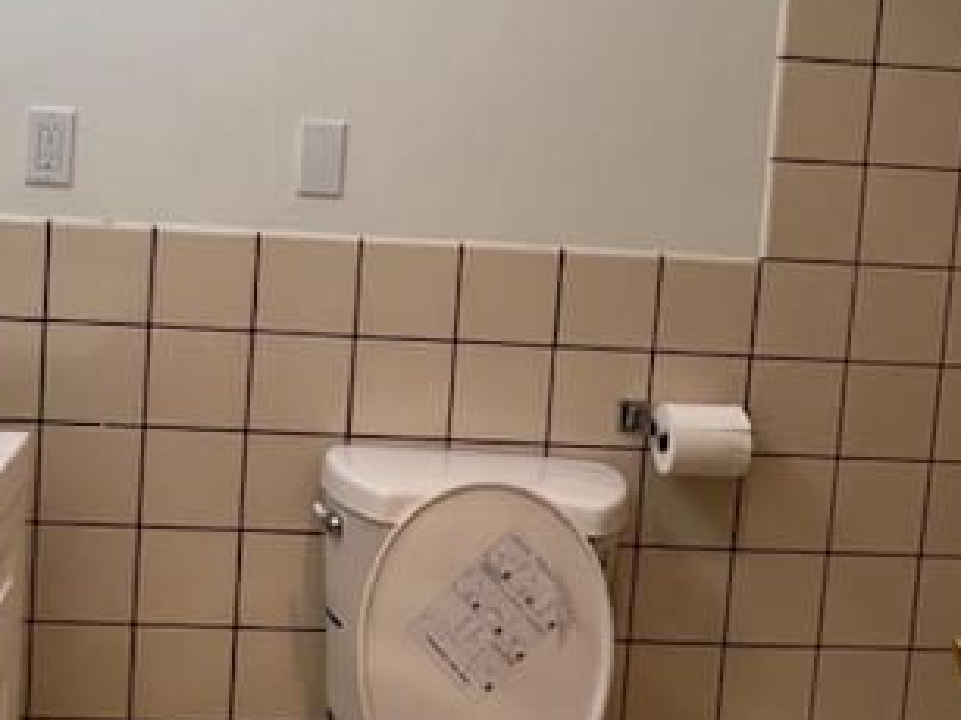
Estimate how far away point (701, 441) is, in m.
1.645
